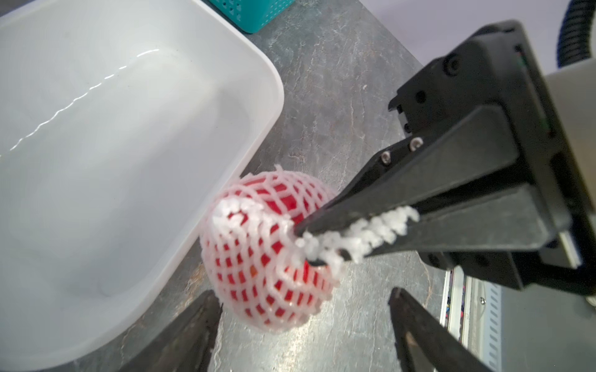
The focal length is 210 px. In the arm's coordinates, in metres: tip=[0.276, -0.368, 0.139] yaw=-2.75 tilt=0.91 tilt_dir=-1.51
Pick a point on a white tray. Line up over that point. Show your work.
White tray: pixel (141, 97)
Going straight down, the gripper lands at: (300, 301)
Error right in the image ≈ -0.121 m
Error up in the image ≈ 0.159 m
Image right, in the arm's axes = (cos(yaw), sin(yaw)) = (cos(-2.75), sin(-2.75)) = (-0.924, -0.382)
Image up, in the arm's axes = (-sin(yaw), cos(yaw)) = (0.382, -0.924)
Move = error right * image right + error up * image up = -0.121 * (-0.924, -0.382) + 0.159 * (0.382, -0.924) = (0.173, -0.101) m
Target = tip + move = (0.276, -0.368) + (0.173, -0.101) = (0.449, -0.469) m
Length of the move = sqrt(0.173^2 + (-0.101)^2) = 0.200 m
Lined up already (within 0.02 m)? 0.200 >= 0.02, so no
